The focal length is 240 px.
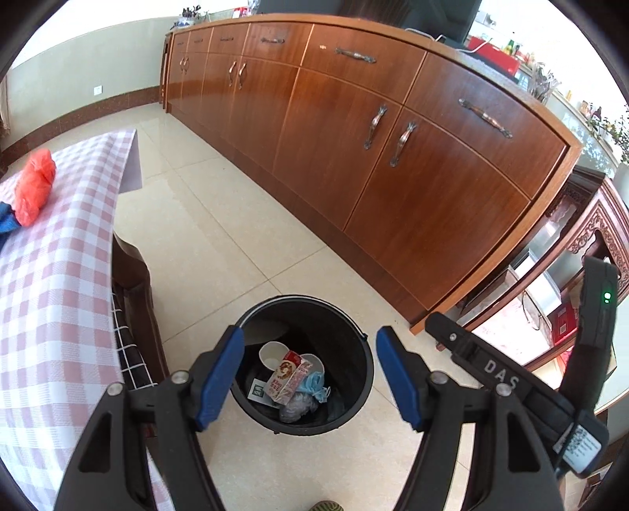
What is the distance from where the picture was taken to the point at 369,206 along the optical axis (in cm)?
66.4

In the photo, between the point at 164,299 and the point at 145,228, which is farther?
the point at 145,228

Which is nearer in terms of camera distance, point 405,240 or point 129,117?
point 405,240

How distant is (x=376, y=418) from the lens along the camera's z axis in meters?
0.527

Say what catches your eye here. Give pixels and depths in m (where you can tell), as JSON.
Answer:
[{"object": "dark wooden chair", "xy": [133, 290], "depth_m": 0.471}, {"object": "orange bag", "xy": [33, 186]}, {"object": "crumpled blue face mask", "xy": [315, 383], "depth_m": 0.458}, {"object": "black round trash bin", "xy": [355, 338], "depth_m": 0.410}, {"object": "pink checked cloth", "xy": [55, 298]}]

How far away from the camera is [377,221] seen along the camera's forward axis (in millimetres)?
672

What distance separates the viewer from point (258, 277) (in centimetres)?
71.8

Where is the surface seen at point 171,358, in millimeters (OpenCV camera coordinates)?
(-333, 223, 495)

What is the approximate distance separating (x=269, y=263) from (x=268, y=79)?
2.236ft

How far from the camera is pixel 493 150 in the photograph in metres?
0.353

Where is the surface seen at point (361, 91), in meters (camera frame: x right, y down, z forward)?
(0.145, -0.468, 0.499)

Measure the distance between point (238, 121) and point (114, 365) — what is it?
1072mm

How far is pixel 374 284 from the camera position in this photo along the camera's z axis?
2.611ft

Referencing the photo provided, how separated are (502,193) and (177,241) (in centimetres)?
93.1

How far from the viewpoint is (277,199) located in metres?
0.963

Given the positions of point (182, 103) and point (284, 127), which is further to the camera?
point (182, 103)

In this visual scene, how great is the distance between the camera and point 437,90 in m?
0.372

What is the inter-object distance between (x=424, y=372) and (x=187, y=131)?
68.01 inches
